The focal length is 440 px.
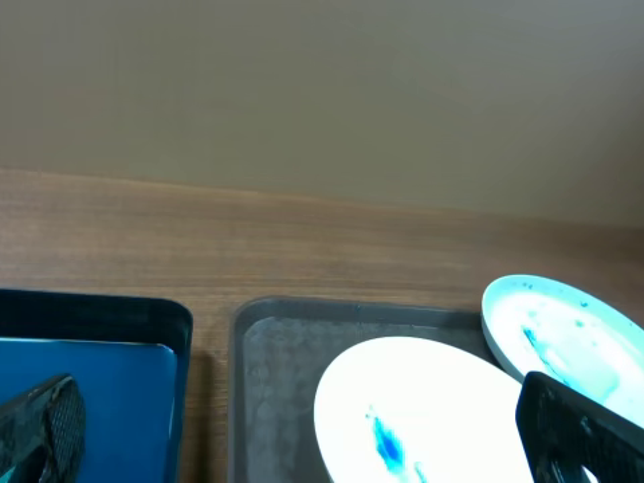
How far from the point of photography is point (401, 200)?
2.258 ft

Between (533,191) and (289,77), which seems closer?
(289,77)

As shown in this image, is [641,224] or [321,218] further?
[641,224]

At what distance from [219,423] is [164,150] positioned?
38.9 centimetres

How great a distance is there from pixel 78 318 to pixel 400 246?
38.5 cm

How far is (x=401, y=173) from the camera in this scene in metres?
0.662

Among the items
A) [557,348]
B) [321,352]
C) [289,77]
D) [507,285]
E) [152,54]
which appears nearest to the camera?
[321,352]

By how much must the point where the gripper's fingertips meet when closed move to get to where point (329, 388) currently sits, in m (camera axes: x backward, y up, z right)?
(-0.207, -0.068, 0.010)

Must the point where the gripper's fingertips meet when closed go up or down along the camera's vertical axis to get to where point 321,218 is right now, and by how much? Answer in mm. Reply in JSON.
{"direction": "up", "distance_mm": 66}

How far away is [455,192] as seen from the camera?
70.5 centimetres

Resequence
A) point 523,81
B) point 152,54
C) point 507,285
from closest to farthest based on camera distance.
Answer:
point 507,285
point 152,54
point 523,81

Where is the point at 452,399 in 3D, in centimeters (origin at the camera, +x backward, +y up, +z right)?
(-34.2, -12.2, 10.1)

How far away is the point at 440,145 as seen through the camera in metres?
0.652

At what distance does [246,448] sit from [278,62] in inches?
17.29

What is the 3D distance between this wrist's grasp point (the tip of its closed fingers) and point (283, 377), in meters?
0.243

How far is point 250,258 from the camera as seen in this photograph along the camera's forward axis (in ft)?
1.527

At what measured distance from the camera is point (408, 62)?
0.573 m

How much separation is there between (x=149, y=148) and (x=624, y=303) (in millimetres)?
637

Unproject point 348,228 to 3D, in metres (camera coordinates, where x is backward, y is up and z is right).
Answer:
(-0.579, 0.017, 0.034)

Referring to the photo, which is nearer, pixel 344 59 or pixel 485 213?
pixel 344 59

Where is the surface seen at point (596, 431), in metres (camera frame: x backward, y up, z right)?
(-0.073, -0.031, 0.045)

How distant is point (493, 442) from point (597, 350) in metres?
0.182

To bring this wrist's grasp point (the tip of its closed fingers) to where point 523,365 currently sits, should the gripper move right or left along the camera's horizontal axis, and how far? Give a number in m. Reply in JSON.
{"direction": "right", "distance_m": 0.180}

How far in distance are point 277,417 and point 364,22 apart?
18.24 inches

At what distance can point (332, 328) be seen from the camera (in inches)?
15.35

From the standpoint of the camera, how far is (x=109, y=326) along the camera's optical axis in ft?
1.007

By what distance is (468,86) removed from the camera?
612 mm
